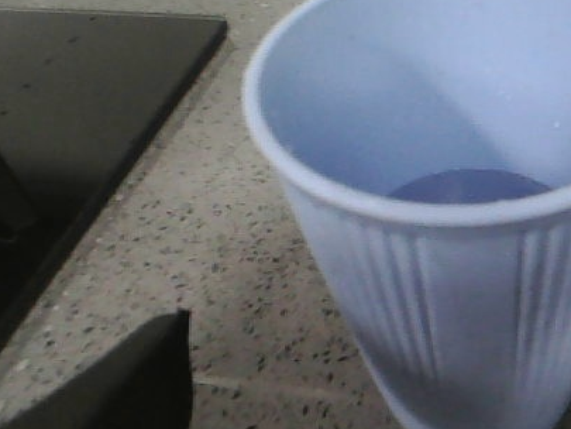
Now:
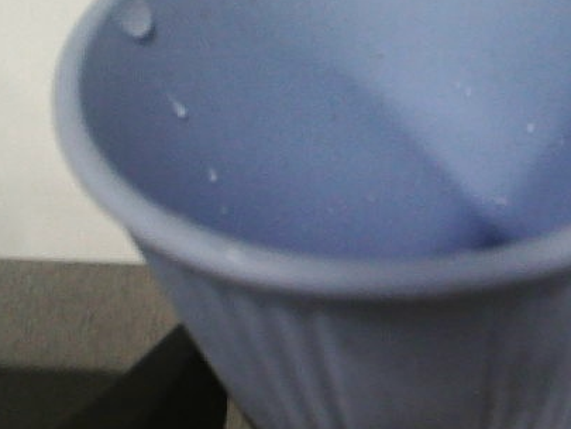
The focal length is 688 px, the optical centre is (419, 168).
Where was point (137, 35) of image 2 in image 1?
moved
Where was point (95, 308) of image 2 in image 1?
out of view
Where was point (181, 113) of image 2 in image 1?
moved
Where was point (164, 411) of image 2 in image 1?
on the gripper
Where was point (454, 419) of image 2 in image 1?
moved
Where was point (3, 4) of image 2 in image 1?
out of view
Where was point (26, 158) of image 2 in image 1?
out of view
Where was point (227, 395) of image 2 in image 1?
on the gripper
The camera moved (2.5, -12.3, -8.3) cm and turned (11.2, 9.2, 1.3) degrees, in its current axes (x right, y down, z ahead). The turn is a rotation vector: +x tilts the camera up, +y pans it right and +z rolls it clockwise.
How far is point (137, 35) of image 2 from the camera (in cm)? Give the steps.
In image 1: it moved, so can't triangulate
Depth by eye ≈ 9.6 cm
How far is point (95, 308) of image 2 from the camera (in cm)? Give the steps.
In image 1: out of view, so can't triangulate
Depth by eye ≈ 46.5 cm
